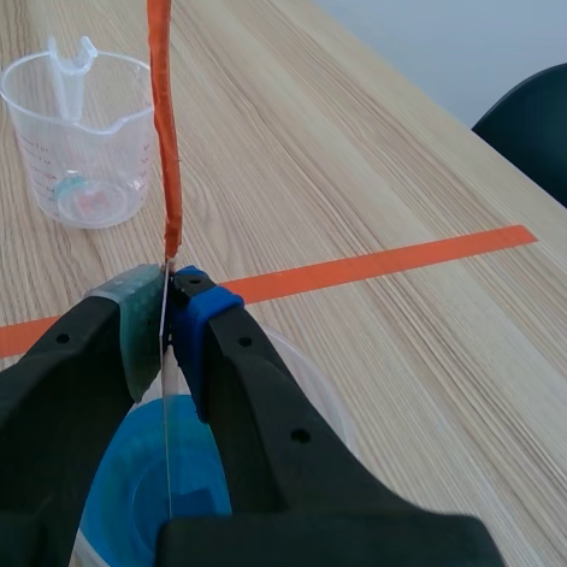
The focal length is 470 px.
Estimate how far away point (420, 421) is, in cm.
25.2
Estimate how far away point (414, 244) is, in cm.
34.7
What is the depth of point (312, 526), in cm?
4.5
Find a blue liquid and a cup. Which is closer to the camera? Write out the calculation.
Blue liquid: pixel (149, 496), depth ≈ 18.1 cm
Cup: pixel (84, 136), depth ≈ 23.9 cm
Depths: 18.1 < 23.9
Closer: blue liquid
